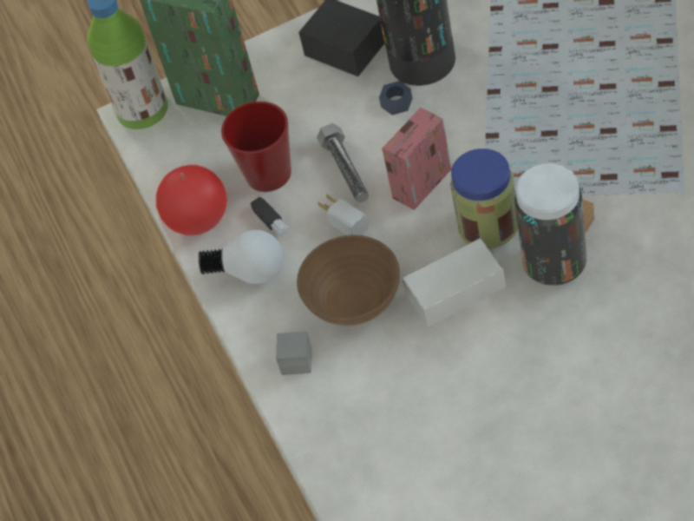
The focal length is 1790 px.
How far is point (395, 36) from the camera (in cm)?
194.9
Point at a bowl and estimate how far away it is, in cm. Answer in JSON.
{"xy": [349, 280], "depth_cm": 185.5}
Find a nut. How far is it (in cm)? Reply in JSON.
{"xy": [393, 92], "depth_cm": 199.4}
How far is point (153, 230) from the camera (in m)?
2.91
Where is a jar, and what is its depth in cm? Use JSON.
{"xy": [484, 197], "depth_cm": 178.4}
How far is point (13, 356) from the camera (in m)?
2.81
